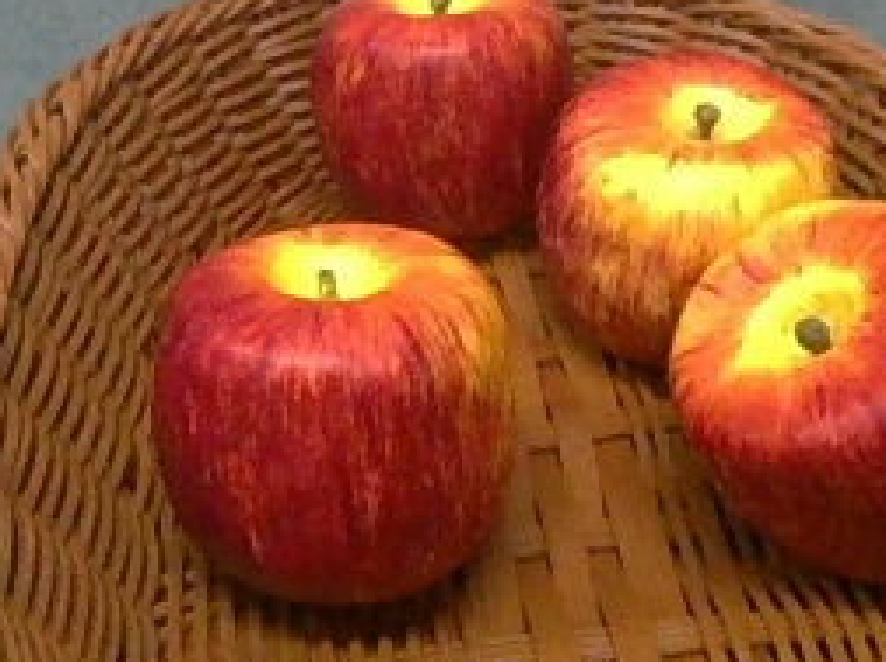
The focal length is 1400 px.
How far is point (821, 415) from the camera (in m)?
0.247
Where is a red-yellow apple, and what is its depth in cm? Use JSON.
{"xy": [684, 145], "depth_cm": 31.2}
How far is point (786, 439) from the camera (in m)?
0.251
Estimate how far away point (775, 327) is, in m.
0.263
